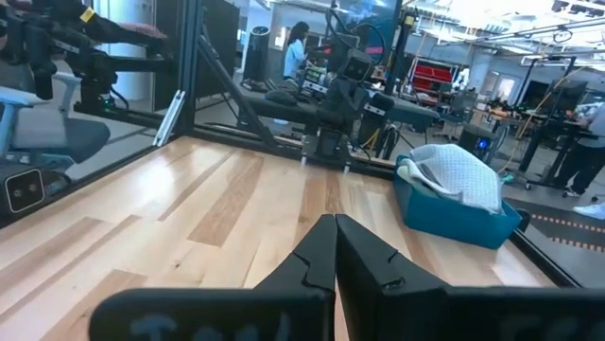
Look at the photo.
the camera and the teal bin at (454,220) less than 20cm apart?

No

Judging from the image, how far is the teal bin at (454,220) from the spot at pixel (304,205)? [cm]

My estimate is 25.4cm.

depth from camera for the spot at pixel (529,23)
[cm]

About 424.5cm.

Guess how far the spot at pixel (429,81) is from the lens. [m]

Depth: 4.965m.

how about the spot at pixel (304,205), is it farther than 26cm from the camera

Yes

